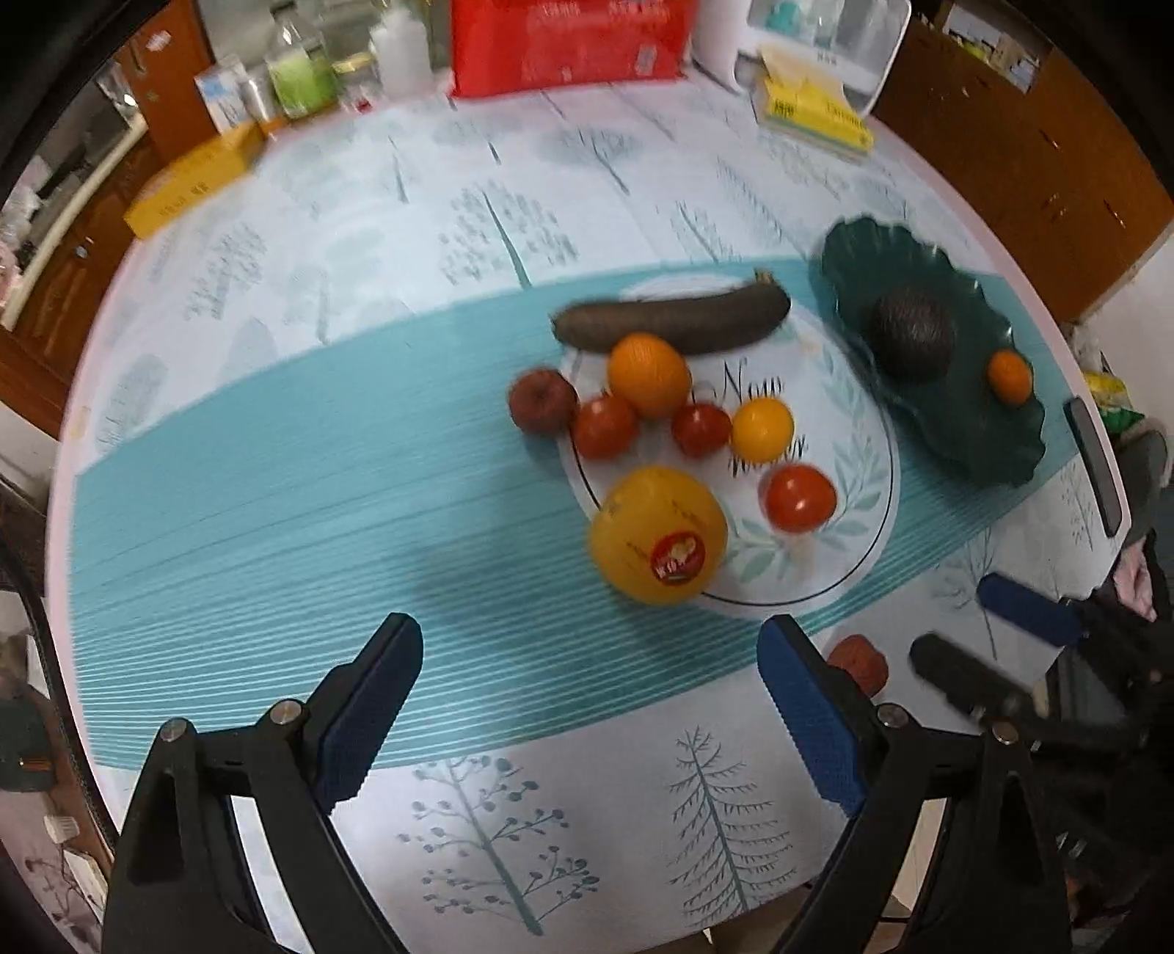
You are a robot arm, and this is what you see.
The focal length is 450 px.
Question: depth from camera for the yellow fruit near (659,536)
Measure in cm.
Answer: 15.0 centimeters

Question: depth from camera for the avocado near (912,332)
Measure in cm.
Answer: 19.6 centimeters

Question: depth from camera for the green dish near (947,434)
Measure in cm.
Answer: 22.3 centimeters

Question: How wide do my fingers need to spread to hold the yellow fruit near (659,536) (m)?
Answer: 0.048 meters

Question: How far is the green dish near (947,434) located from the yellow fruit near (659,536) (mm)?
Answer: 232 millimeters

